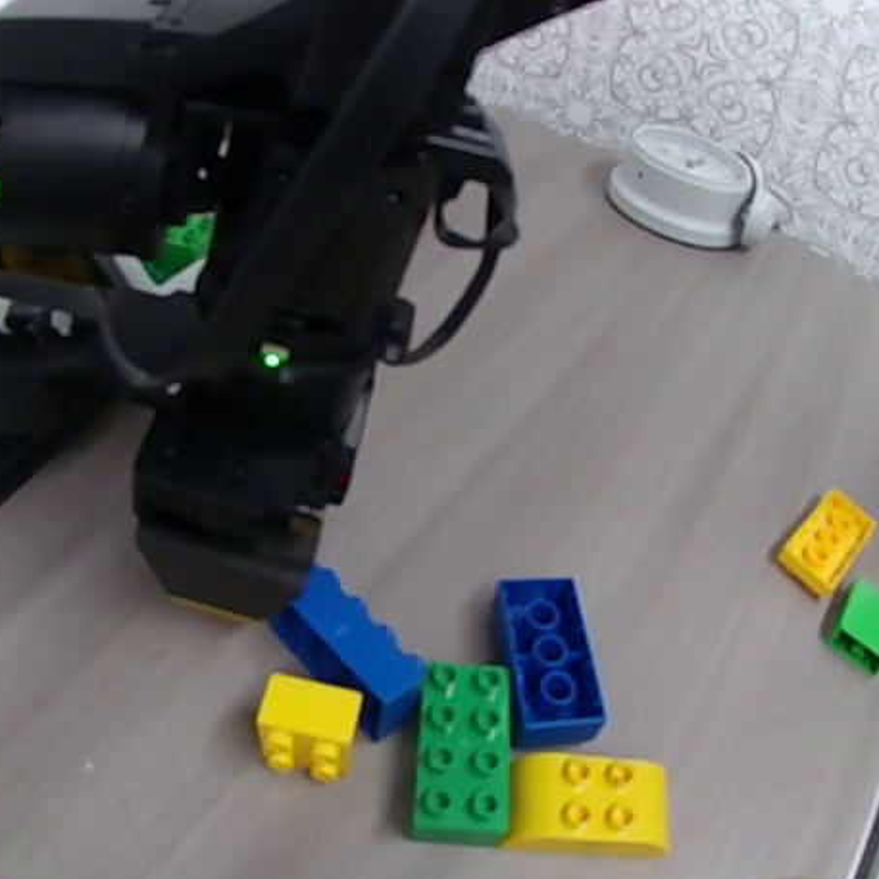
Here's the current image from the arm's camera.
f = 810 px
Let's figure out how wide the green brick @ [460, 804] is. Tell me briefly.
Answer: The green brick @ [460, 804]: about 31 mm.
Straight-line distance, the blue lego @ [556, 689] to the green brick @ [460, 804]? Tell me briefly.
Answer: I get 60 mm.
